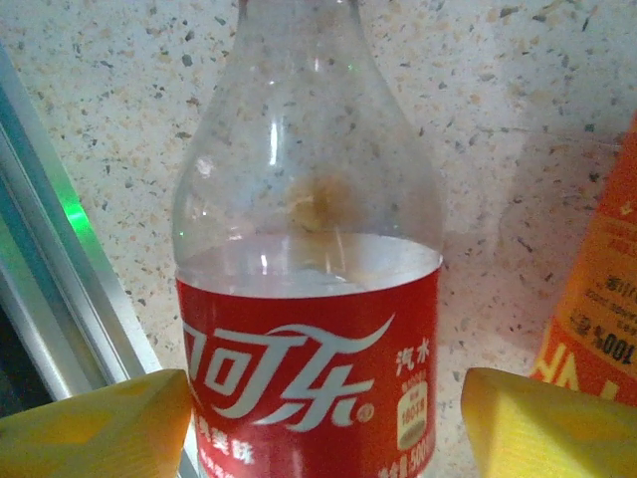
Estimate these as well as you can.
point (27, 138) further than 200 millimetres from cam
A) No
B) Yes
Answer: A) No
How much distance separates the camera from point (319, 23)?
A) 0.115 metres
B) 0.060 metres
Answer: A) 0.115 metres
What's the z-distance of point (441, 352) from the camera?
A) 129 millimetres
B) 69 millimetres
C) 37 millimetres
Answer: A) 129 millimetres
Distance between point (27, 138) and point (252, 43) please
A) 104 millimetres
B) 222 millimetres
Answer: A) 104 millimetres
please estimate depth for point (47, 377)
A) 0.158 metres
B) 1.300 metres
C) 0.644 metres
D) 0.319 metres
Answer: A) 0.158 metres
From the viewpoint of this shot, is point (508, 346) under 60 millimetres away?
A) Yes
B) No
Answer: B) No
